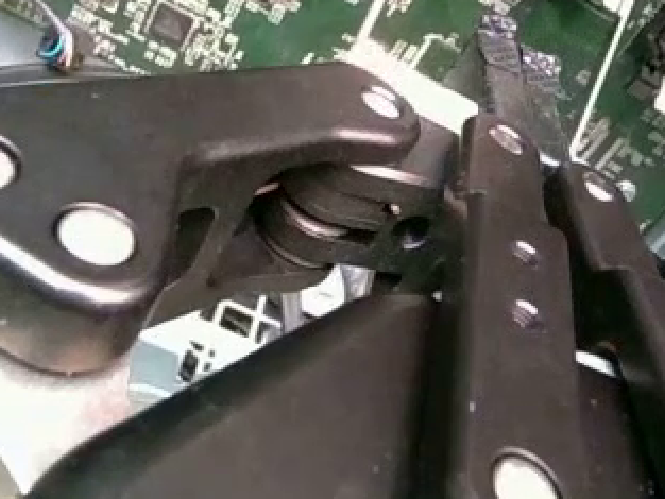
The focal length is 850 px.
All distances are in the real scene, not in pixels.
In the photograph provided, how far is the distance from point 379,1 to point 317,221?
0.132 m

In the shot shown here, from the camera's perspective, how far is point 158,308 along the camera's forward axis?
0.323ft

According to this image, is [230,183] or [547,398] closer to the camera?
[547,398]

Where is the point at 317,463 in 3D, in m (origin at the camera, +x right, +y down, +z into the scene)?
(-0.001, 0.016, 0.067)

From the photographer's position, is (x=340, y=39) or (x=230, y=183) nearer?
(x=230, y=183)

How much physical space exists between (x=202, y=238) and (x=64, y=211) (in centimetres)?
2.7

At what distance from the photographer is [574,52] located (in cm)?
23.3

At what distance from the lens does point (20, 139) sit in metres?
0.078

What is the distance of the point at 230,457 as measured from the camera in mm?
64

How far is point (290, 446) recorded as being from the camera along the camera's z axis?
0.067 m

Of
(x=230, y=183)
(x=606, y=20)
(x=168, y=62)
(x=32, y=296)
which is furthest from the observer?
(x=168, y=62)

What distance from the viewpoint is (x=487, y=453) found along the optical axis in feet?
0.212

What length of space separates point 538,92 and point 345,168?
5.5 cm

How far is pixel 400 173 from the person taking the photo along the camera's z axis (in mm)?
110

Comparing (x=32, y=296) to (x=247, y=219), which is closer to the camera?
(x=32, y=296)

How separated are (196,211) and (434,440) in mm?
42

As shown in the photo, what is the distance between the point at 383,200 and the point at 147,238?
0.042 metres

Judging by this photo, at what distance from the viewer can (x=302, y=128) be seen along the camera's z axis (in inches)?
3.93

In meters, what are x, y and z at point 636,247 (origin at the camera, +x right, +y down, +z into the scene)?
(0.042, 0.000, 0.113)

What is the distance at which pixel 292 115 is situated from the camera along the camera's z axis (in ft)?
0.331

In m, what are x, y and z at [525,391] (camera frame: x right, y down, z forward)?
(0.017, 0.012, 0.072)

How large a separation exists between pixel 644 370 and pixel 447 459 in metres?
0.034

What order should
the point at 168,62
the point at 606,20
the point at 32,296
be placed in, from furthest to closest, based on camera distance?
the point at 168,62
the point at 606,20
the point at 32,296
